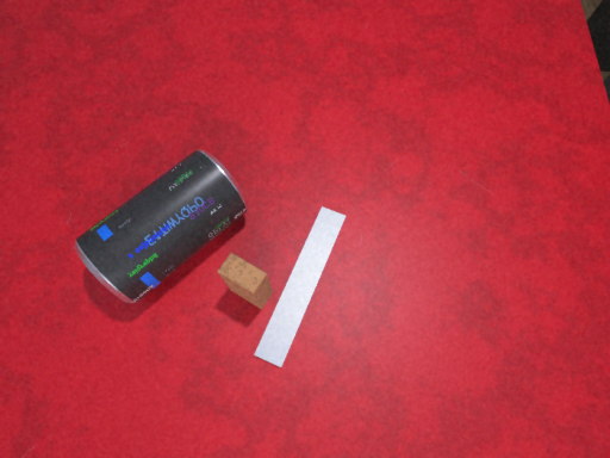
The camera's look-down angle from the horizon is 67°.
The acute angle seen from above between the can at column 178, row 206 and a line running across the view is 44°.
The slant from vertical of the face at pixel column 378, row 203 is 90°.
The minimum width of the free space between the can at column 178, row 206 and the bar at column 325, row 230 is 5.8 centimeters.
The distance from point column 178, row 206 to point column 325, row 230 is 12.8 centimeters.
